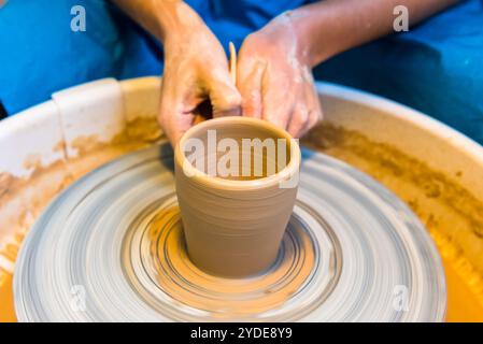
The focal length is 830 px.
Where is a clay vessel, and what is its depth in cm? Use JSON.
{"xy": [236, 198], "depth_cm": 53.5}
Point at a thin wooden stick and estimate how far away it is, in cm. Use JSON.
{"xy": [232, 62], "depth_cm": 62.7}
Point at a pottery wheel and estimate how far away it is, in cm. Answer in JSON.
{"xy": [159, 280], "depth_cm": 59.7}
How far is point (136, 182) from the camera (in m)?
0.682
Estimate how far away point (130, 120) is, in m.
0.738
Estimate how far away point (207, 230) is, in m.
0.563
